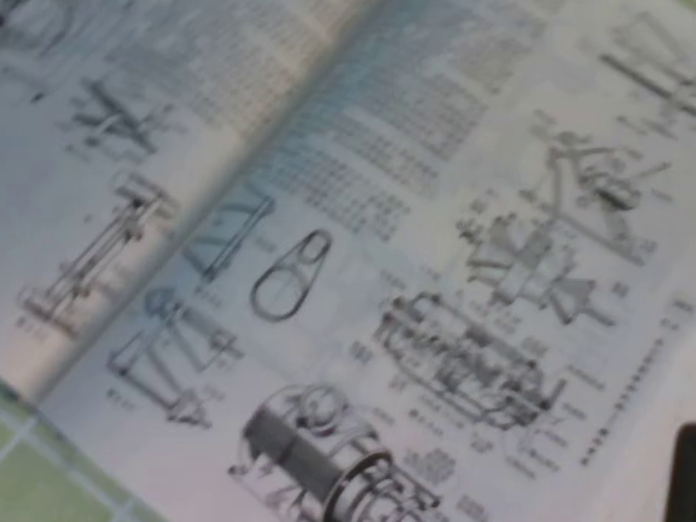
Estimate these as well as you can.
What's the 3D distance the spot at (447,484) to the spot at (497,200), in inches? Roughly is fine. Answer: 4 in.
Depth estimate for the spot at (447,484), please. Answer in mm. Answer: 282 mm.
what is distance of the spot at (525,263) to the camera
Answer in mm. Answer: 304 mm.
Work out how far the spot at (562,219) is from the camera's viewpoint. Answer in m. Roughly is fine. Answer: 0.31 m.
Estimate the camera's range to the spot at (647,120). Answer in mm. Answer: 319 mm.
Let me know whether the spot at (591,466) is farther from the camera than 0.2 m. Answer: Yes.
